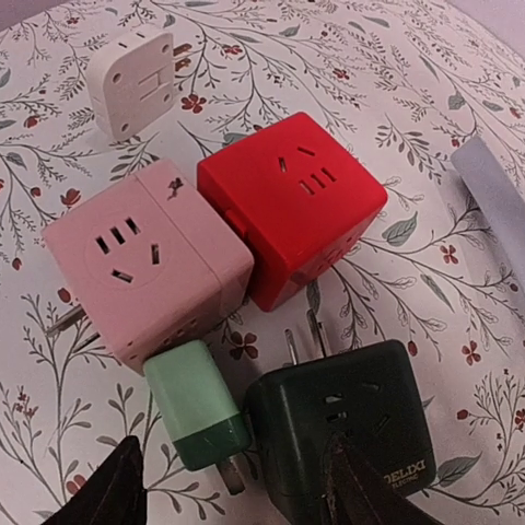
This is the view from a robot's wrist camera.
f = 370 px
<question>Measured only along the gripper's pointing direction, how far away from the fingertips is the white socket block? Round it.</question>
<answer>About 6 inches along the axis.</answer>
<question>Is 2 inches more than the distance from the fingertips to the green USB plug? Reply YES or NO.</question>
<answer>YES.</answer>
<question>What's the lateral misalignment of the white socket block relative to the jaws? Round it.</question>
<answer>That's 2 inches left.</answer>
